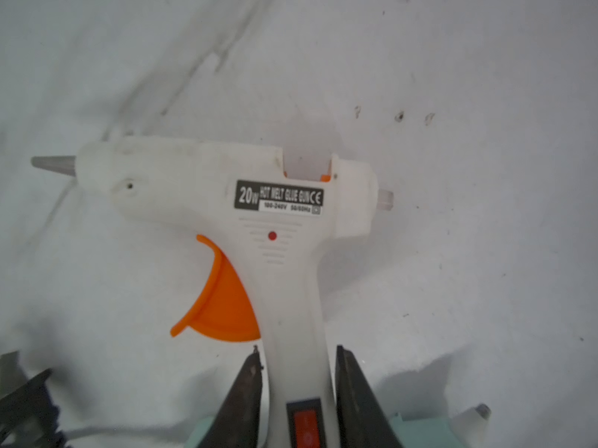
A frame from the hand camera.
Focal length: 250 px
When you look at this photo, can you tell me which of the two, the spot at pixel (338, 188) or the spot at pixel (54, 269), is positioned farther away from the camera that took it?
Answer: spot at pixel (54, 269)
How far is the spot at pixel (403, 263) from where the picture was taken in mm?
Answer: 115
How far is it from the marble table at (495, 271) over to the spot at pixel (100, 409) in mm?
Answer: 202
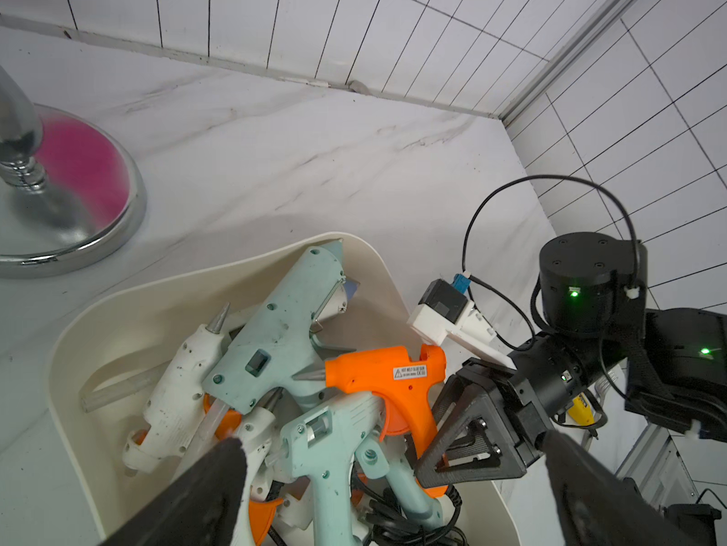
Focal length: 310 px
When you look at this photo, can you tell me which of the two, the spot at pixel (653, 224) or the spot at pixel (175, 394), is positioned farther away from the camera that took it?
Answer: spot at pixel (653, 224)
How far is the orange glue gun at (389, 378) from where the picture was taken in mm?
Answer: 226
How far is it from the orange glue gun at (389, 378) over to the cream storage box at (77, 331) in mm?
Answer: 205
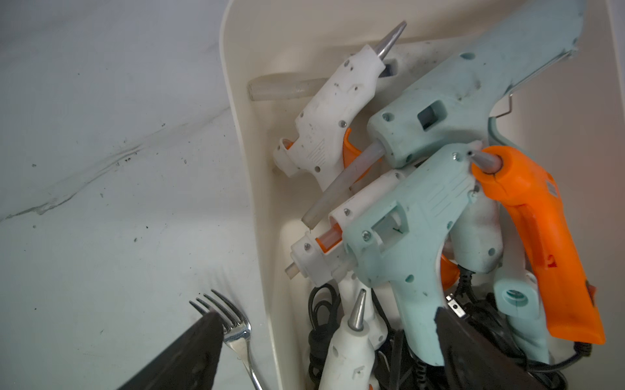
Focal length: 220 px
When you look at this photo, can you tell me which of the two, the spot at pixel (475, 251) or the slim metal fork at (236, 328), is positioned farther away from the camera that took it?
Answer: slim metal fork at (236, 328)
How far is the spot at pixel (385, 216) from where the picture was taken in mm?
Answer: 124
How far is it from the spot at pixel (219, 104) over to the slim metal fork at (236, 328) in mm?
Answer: 186
